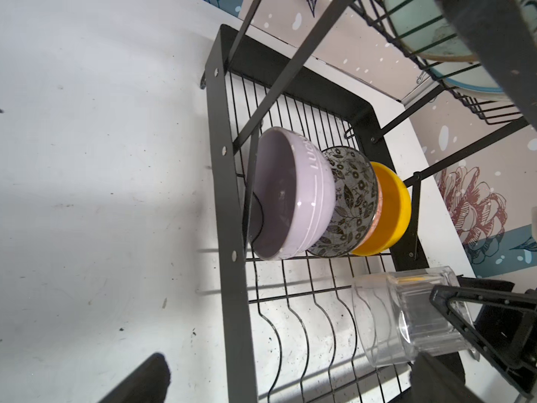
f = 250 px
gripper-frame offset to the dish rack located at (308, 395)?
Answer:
Right by 0.022 metres, then down by 0.174 metres, then forward by 0.091 metres
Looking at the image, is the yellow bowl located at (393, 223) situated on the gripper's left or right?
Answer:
Right
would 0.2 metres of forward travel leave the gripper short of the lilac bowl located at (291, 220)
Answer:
No
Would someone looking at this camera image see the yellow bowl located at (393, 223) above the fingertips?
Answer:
Yes
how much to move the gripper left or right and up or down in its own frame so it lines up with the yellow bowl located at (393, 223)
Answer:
Right by 0.120 metres, then down by 0.042 metres
